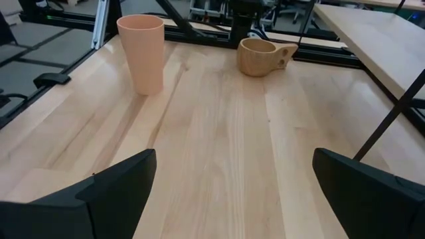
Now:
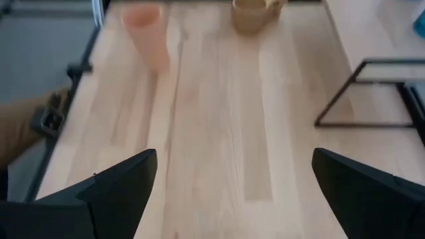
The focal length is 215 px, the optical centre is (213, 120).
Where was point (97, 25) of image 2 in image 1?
[92, 46]
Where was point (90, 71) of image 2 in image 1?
[64, 84]
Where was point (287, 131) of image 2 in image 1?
[306, 180]
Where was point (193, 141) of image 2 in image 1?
[173, 178]
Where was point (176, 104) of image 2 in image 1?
[160, 130]
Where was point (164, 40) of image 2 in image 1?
[161, 56]
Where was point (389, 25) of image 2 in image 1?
out of view
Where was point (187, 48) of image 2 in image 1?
[185, 79]
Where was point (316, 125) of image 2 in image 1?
hidden
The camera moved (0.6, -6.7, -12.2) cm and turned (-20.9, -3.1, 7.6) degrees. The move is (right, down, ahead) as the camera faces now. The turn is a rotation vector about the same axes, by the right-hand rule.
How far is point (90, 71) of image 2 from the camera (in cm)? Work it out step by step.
In image 1: (64, 84)
Lens distortion: small
With the camera's turn undone = (64, 84) rotated by (20.9, 3.1, -7.6) degrees = (55, 20)
Parallax in y = 20 - 71 = -51 px
Pixels from centre = 20 - 120 = -100 px
Depth = (focal length * move down - pixels from centre * move ahead) / parallax = (215 * (-6.7) - (-100) * (-12.2)) / (-51) = (-1440.5 - 1220) / (-51) = -2660.5 / (-51) = 52.2 cm
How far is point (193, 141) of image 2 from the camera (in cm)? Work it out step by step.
In image 1: (173, 178)
Lens distortion: small
With the camera's turn undone = (173, 178) rotated by (20.9, 3.1, -7.6) degrees = (189, 102)
Parallax in y = 102 - 141 = -39 px
Pixels from centre = 102 - 120 = -18 px
Depth = (focal length * move down - pixels from centre * move ahead) / parallax = (215 * (-6.7) - (-18) * (-12.2)) / (-39) = (-1440.5 - 219.6) / (-39) = -1660.1 / (-39) = 42.6 cm
